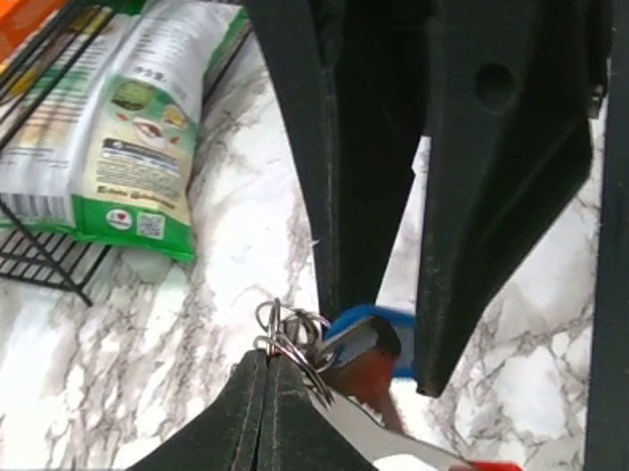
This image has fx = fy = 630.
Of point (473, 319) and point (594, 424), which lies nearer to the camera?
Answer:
point (473, 319)
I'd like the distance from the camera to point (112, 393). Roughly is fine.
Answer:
42 cm
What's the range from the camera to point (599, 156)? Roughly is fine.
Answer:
47 cm
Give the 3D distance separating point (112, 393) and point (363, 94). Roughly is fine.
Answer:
33 cm
